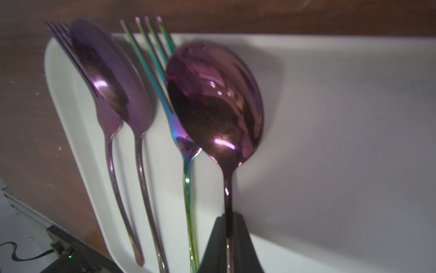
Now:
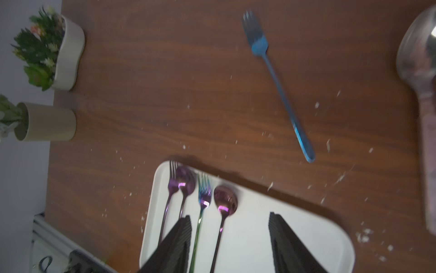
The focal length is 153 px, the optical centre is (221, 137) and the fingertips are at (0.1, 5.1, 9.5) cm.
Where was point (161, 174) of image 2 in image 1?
[73, 91]
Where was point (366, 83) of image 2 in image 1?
out of view
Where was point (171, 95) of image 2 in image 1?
out of view
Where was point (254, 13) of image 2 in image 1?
out of view
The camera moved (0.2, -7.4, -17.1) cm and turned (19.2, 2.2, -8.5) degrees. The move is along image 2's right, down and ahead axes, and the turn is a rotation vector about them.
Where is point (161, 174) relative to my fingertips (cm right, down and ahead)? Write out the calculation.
Same point in image 1: (73, 91)
Lens distortion: small
Corrected for the turn = (73, 91) rotated by (-19.2, -2.2, 8.5) degrees = (76, 122)
Parallax in x = 76 - 161 = -85 px
Pixels from centre = 76 - 221 = -145 px
Depth = (focal length · move right - pixels from centre · move ahead) / parallax = (153 · 0.2 - (-145) · (-17.1)) / (-85) = (30.6 - 2479.5) / (-85) = -2448.9 / (-85) = 28.8 cm
Right of the camera ≈ -11.4 cm
Down from the camera ≈ 6.6 cm
Offset = (right, down, depth) - fingertips = (-11.4, 6.6, 28.8) - (0.1, 5.1, 9.5) = (-11.5, 1.5, 19.3) cm
Between the fingers? no
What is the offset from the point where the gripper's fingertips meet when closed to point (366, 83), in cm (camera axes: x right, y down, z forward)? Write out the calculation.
Same point in image 1: out of view, so can't triangulate
Estimated depth ≈ 17.7 cm
Right of the camera ≈ 16.7 cm
Down from the camera ≈ -5.8 cm
Offset = (right, down, depth) - fingertips = (16.7, -5.8, 17.7) - (0.1, 5.1, 9.5) = (16.6, -10.9, 8.2) cm
Between the fingers? no
